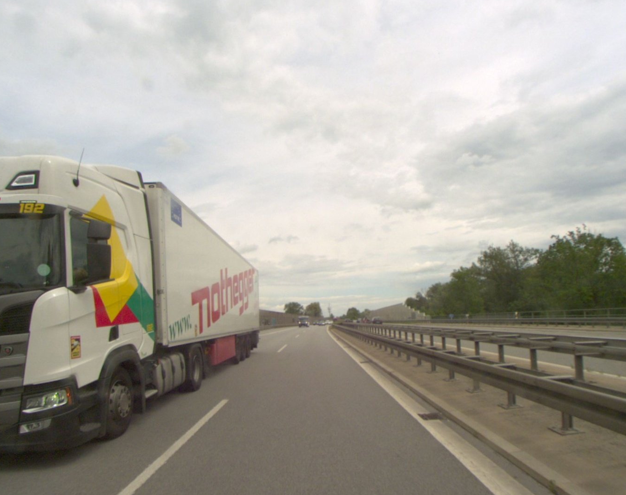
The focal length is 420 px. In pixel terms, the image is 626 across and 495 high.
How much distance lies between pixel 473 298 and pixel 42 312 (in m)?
77.8

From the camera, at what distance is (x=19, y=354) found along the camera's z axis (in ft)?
14.1

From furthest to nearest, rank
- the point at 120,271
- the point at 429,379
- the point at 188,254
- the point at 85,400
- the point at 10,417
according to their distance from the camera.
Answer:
the point at 429,379, the point at 188,254, the point at 120,271, the point at 85,400, the point at 10,417

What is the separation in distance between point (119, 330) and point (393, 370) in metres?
8.08

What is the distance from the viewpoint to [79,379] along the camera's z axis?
461 centimetres

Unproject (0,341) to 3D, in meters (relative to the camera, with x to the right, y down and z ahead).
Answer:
(-3.29, 0.98, 4.31)

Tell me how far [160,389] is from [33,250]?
2.87 m

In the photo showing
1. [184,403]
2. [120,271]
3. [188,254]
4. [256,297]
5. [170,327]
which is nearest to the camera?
[120,271]

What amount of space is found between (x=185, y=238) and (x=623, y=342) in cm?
1717

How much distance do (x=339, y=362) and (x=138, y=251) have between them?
1004cm

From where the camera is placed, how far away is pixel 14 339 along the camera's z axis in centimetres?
431

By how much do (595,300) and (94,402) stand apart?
6113 centimetres

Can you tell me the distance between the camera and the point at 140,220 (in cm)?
678

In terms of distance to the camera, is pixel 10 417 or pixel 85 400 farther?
pixel 85 400

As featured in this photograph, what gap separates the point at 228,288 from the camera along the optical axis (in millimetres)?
12922

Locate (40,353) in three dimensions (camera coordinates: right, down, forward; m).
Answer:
(-2.91, 1.12, 4.34)

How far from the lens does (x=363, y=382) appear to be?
34.0 feet

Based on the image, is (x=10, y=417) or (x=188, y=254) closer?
(x=10, y=417)

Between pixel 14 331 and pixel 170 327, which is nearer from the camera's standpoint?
pixel 14 331

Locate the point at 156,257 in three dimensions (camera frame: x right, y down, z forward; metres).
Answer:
(-2.74, 0.21, 7.42)

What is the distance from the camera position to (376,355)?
16.2 m

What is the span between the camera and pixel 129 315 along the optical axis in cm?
600

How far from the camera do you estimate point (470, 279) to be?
77.4 metres
